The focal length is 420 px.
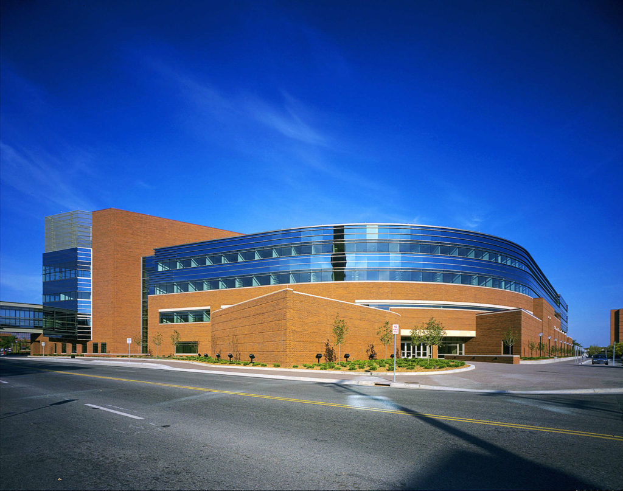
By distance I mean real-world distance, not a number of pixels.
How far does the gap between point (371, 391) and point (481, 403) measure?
14.9 feet

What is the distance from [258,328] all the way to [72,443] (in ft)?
84.8

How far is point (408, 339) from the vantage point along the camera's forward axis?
54.8 metres

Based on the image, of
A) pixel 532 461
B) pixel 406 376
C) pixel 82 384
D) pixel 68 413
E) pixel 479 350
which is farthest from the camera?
pixel 479 350

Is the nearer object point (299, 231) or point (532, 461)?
point (532, 461)

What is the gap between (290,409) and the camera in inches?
440

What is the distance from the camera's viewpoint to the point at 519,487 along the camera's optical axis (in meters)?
5.38

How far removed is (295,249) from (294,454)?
4780 centimetres

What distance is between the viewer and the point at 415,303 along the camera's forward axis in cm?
5247

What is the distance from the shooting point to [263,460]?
254 inches

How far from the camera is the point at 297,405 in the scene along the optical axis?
1196 centimetres

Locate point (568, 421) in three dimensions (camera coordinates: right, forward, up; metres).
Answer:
(5.85, 9.61, -4.00)

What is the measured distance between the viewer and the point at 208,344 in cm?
5591

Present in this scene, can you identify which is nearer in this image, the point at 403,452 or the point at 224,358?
the point at 403,452

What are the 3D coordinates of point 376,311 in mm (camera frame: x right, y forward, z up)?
(6363, 41469, -6513)

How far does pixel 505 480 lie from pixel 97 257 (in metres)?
75.1

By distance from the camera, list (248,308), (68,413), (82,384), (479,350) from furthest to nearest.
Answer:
(479,350) → (248,308) → (82,384) → (68,413)

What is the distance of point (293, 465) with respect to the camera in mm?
6191

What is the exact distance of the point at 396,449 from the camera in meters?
7.05

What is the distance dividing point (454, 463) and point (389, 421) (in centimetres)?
330

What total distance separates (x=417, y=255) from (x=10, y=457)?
165ft

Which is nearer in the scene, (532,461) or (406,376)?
(532,461)

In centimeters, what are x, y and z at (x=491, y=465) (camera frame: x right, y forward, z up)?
(265, 621, -324)
